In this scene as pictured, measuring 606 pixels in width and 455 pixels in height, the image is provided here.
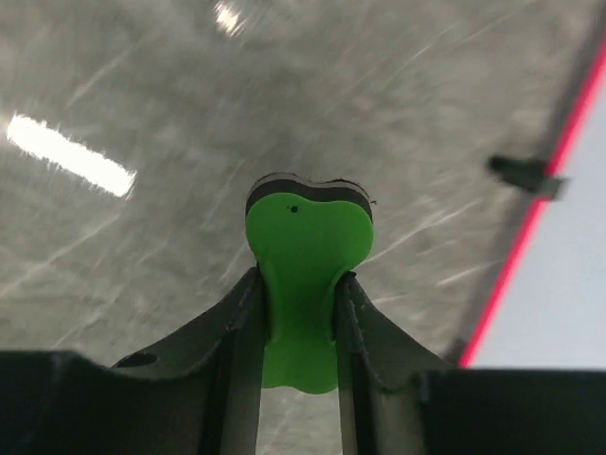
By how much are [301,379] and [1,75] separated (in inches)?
6.34

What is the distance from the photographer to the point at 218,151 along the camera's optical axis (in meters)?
0.206

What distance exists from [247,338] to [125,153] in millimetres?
130

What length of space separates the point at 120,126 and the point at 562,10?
221 mm

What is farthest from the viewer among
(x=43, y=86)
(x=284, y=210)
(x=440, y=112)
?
(x=440, y=112)

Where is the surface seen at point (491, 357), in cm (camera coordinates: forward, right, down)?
(31.3, 13.6, 9.4)

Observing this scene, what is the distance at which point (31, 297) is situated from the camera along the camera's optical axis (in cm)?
21.3

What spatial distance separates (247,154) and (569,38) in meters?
0.178

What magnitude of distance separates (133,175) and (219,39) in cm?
7.1

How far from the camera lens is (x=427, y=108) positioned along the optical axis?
222 millimetres

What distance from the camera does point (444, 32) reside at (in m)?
0.207

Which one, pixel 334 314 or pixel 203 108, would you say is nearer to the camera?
pixel 334 314

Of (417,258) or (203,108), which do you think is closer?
(203,108)

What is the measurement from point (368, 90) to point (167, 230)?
0.385 ft

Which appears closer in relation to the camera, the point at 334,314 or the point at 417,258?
the point at 334,314

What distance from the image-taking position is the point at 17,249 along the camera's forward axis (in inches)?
7.98

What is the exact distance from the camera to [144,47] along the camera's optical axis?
0.181 meters

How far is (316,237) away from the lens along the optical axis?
124 mm

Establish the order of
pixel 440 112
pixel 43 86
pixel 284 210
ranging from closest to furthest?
pixel 284 210 → pixel 43 86 → pixel 440 112

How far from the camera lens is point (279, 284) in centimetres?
13.0

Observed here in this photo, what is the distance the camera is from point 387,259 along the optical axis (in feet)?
0.833

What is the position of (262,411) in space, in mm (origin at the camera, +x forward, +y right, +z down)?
(279, -25, 115)

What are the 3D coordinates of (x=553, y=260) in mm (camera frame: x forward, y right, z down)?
(287, 167, 22)
